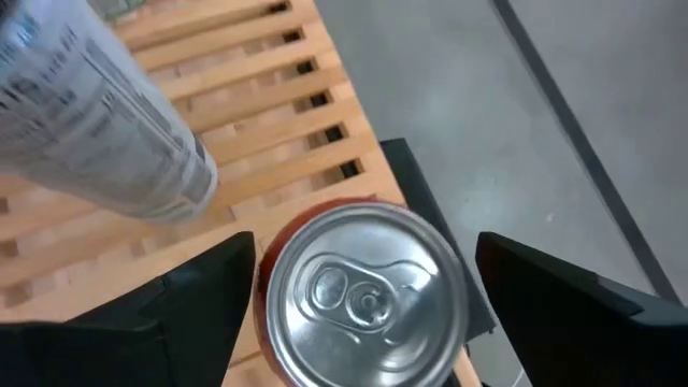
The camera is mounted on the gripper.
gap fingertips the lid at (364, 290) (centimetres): 4.1
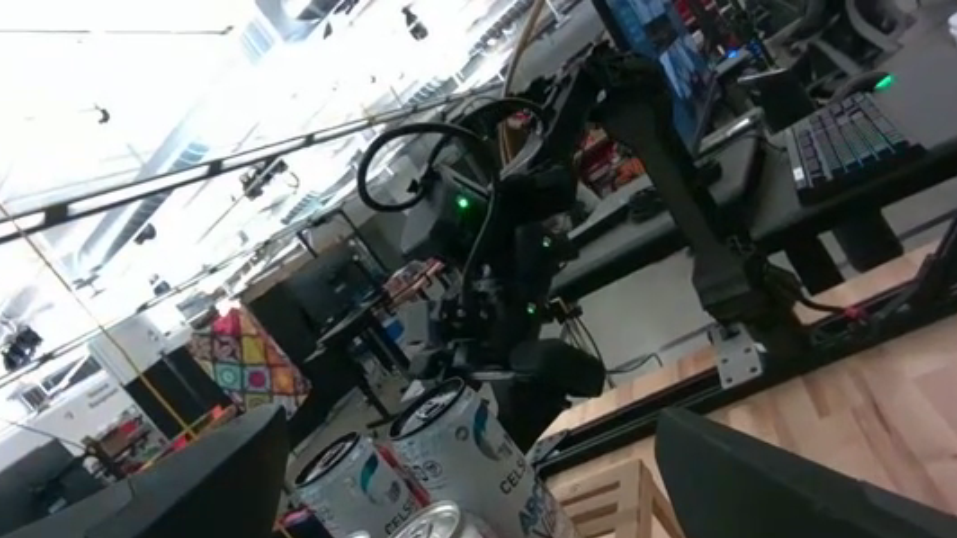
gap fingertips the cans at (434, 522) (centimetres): 19.2
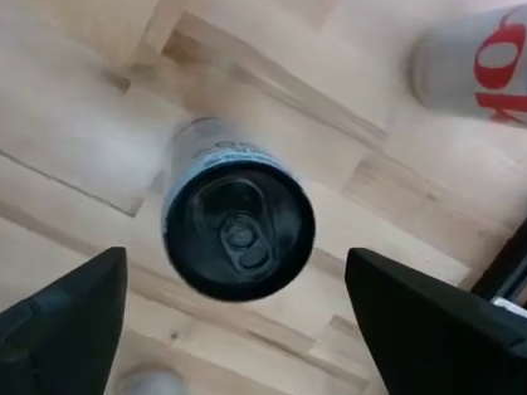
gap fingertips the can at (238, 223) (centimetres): 3.9
